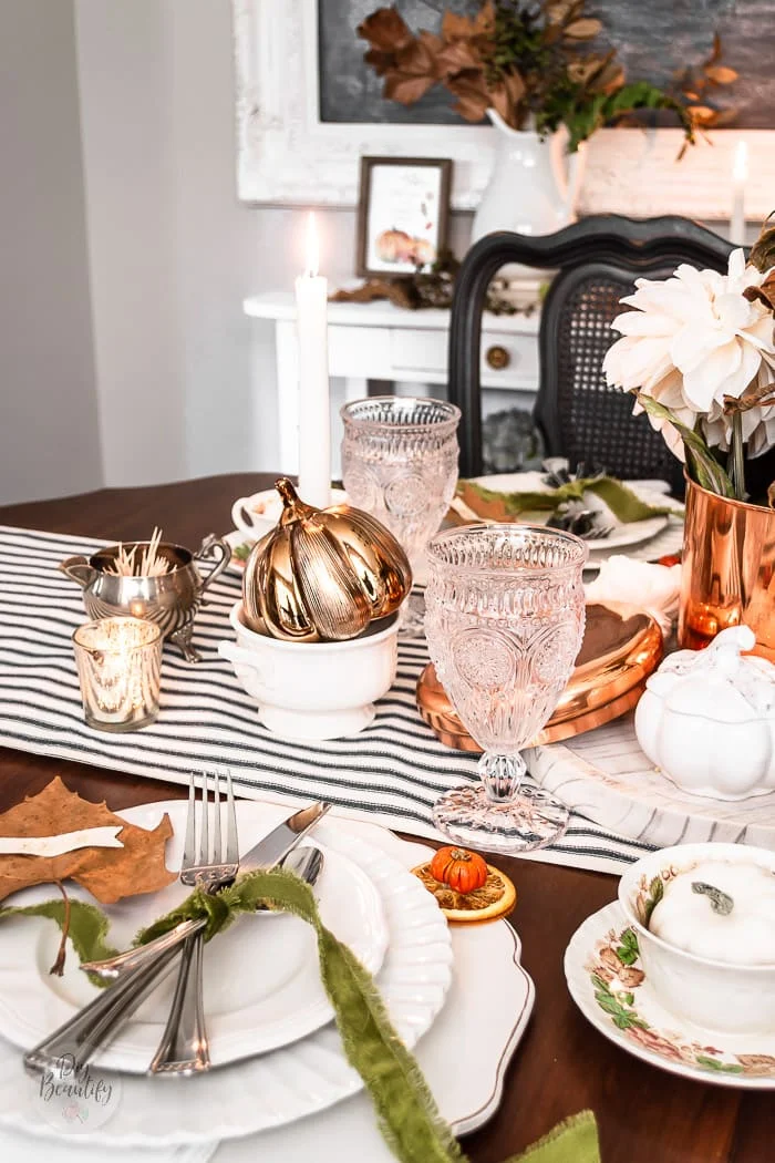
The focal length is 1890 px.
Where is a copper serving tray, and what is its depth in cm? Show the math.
Location: (587, 689)
Opposite edges: (433, 730), (663, 647)
Span in pixels = sqrt((663 - 433)**2 + (730 - 647)**2) = 245 px
Real span ~ 15.0 cm
Distance from the camera = focal length * real span / span in pixels = 1890 * 15.0 / 245 = 115.7 cm
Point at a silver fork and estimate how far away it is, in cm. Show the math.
Location: (189, 974)
Opposite edges: (178, 1073), (217, 773)
Span in pixels = sqrt((217 - 178)**2 + (1073 - 773)**2) = 303 px
Real span ~ 14.1 cm
Distance from the camera = focal length * real span / span in pixels = 1890 * 14.1 / 303 = 88.0 cm
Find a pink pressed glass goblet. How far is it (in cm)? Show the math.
Location: (504, 668)
Opposite edges: (499, 852), (507, 526)
Span in pixels = sqrt((507 - 499)**2 + (852 - 526)**2) = 326 px
Real span ~ 18.3 cm
Distance from the camera = focal length * real span / span in pixels = 1890 * 18.3 / 326 = 106.1 cm
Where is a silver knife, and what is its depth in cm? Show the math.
Location: (151, 963)
Opposite edges: (28, 1072), (323, 803)
Span in pixels = sqrt((323 - 28)**2 + (1072 - 803)**2) = 399 px
Real span ~ 18.5 cm
Distance from the camera = focal length * real span / span in pixels = 1890 * 18.5 / 399 = 87.6 cm
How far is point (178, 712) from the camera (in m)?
1.217
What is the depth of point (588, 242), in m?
1.890
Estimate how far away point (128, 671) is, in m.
1.185
